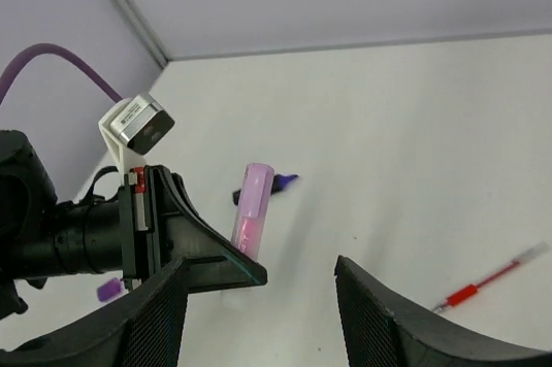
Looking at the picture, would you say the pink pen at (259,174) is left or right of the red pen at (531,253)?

Left.

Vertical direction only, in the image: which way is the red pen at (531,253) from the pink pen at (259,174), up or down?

Down.

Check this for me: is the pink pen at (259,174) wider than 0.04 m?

No.

